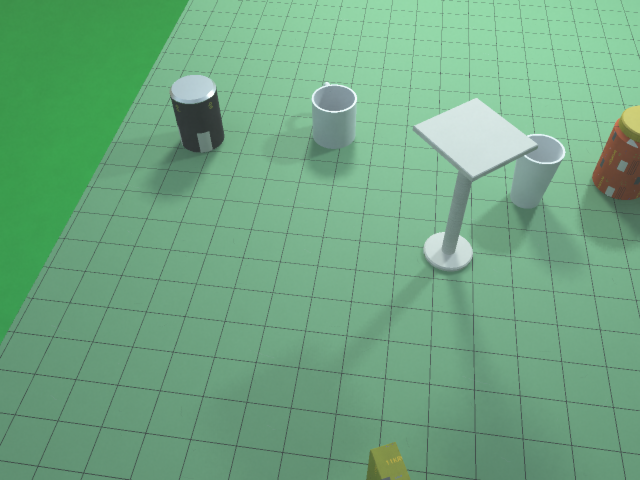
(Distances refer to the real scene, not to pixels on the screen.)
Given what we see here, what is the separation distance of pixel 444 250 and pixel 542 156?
0.707 ft

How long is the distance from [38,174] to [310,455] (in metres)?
1.736

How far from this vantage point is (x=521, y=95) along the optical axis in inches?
44.67

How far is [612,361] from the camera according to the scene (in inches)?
30.75

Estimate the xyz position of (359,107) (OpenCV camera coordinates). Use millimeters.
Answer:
(72, -240, 1118)

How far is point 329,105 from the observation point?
1.064 metres

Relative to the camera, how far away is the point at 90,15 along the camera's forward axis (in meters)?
2.745

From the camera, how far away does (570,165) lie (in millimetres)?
1013

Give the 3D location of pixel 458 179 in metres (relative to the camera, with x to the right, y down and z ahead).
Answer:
(0.175, -0.076, 0.778)

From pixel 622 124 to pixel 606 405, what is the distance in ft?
1.325

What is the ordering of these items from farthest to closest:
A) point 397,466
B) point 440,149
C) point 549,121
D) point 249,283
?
point 549,121 → point 249,283 → point 440,149 → point 397,466

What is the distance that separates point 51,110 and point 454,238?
1942mm

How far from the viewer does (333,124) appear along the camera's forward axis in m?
1.007

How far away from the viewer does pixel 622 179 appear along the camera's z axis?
927mm

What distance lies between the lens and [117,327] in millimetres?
823

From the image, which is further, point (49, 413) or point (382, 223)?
point (382, 223)

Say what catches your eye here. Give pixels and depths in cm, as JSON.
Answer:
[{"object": "mug", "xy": [334, 123], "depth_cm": 100.5}]

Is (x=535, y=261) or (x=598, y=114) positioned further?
(x=598, y=114)
